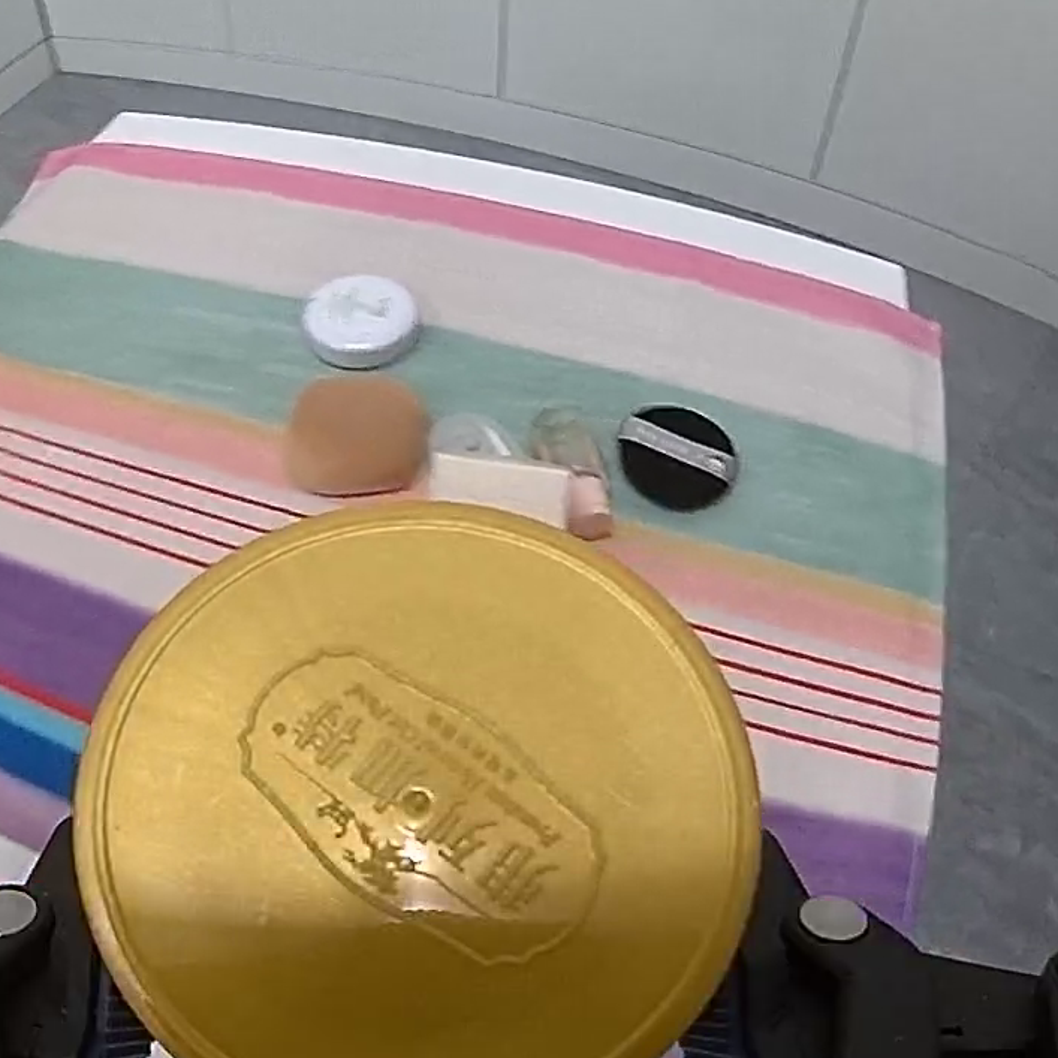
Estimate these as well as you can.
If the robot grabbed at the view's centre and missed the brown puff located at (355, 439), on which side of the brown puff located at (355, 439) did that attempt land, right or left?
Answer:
right
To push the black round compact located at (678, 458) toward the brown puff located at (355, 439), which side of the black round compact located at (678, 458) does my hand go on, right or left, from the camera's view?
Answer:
right
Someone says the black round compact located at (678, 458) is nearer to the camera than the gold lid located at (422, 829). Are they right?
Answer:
no
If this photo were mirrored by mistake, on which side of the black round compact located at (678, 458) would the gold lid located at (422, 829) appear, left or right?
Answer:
right
